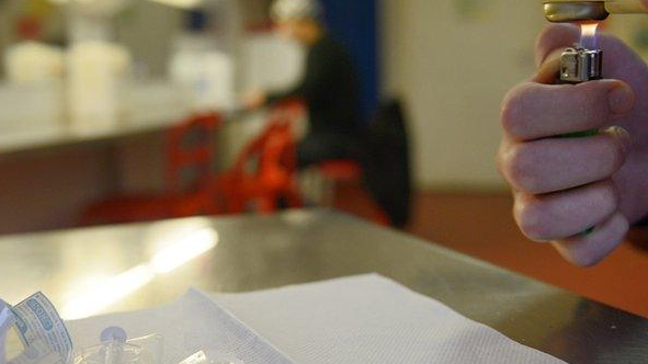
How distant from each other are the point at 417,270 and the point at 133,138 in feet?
5.83

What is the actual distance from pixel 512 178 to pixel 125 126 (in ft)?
6.60

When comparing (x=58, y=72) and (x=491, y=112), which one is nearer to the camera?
(x=58, y=72)

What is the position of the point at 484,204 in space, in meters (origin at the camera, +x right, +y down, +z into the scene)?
(1.14, 0.17, 4.95)

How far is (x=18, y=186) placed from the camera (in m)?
2.44

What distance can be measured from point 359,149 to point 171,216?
1528 millimetres

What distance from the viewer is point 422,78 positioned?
5.45 metres

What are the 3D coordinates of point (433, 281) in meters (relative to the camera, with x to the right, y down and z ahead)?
(0.10, 0.09, 0.63)

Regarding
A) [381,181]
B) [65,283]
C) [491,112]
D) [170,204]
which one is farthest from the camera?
[491,112]

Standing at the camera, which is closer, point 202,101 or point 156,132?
point 156,132

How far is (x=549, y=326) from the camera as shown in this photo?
510 millimetres

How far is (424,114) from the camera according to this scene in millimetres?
5509

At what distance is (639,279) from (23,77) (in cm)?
261

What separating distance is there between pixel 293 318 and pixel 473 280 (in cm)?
20

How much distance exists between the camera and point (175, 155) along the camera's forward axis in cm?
238

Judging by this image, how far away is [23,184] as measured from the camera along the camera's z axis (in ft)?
8.11

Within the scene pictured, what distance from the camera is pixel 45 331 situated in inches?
15.8

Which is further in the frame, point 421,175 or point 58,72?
point 421,175

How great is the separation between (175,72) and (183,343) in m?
3.53

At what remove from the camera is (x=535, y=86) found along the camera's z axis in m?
0.49

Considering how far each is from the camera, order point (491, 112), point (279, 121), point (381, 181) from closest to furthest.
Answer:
point (279, 121), point (381, 181), point (491, 112)

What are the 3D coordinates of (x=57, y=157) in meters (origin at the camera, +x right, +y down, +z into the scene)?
(-1.08, -0.10, 2.70)

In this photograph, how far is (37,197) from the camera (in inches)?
102
